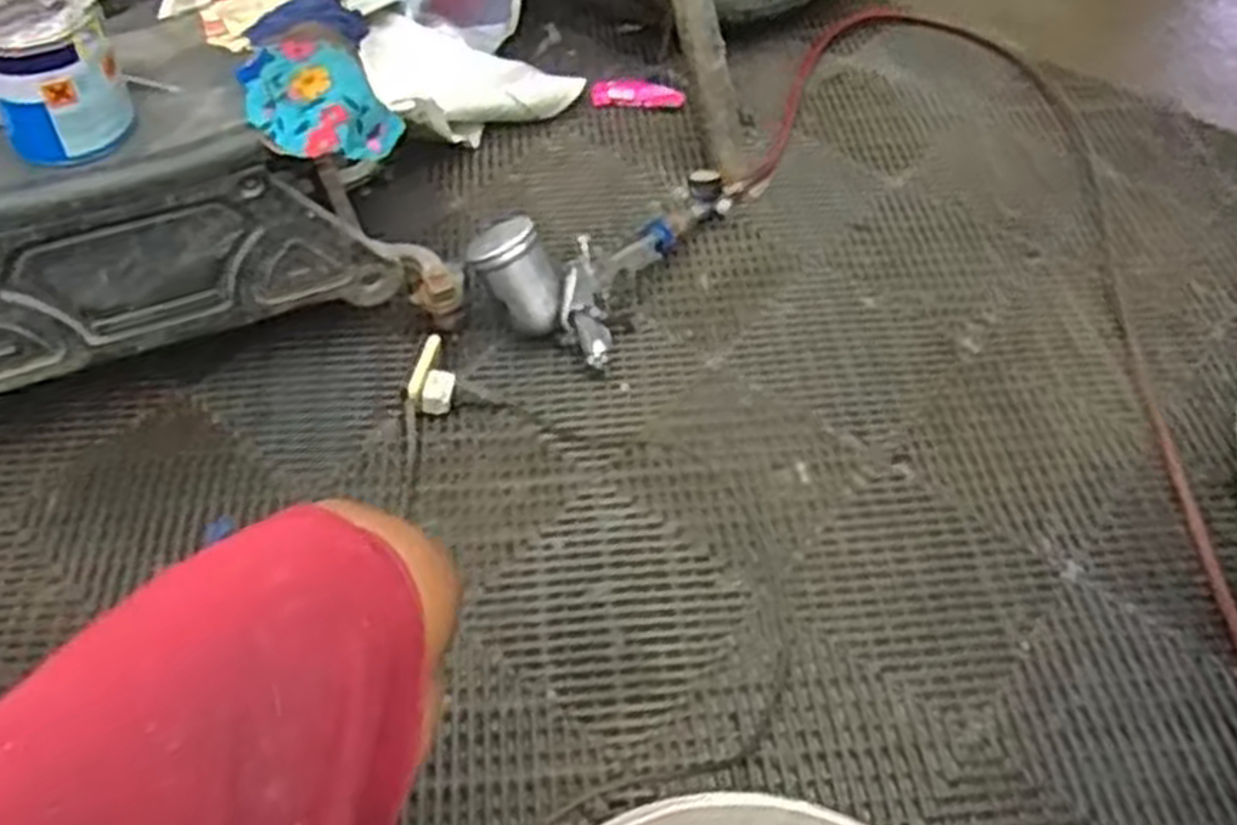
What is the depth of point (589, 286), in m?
1.17
